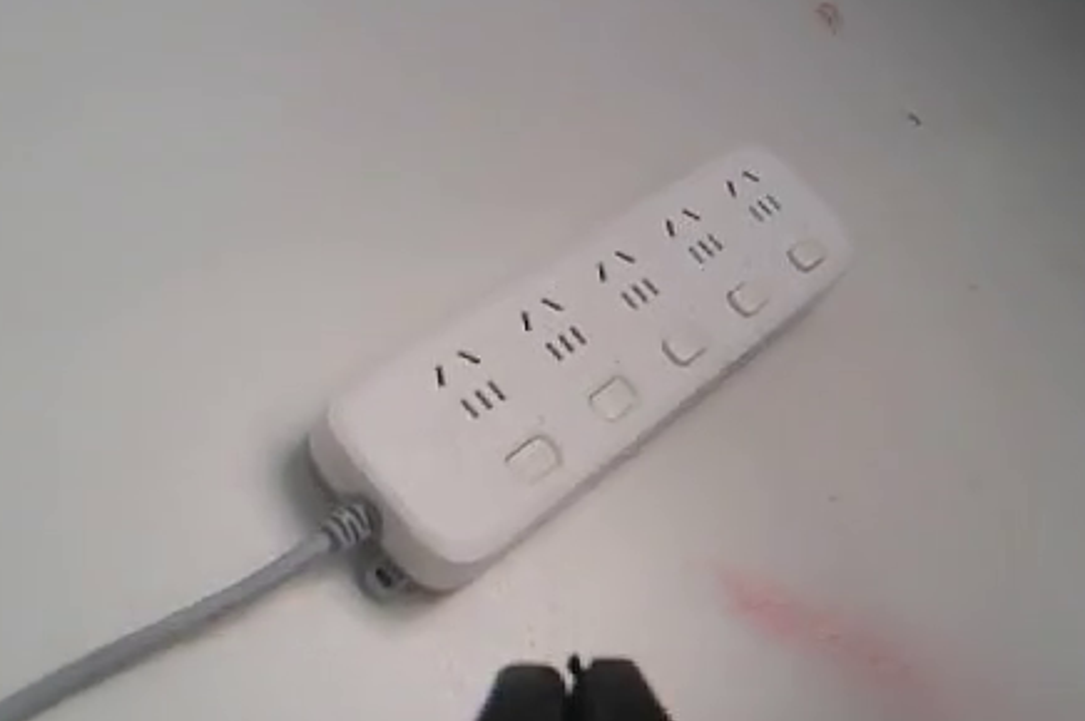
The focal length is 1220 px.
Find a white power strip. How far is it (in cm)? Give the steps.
Pixel: (578, 369)
Opposite edges: (525, 279), (649, 435)
Apparent size = sqrt((649 - 525)^2 + (435 - 279)^2) = 199 px
Physical size ≈ 7.1 cm
Depth = focal length * physical size / apparent size = 1220 * 7.1 / 199 = 43.5 cm
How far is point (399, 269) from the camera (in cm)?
44.7
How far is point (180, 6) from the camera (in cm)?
46.1
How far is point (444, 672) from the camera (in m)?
0.380
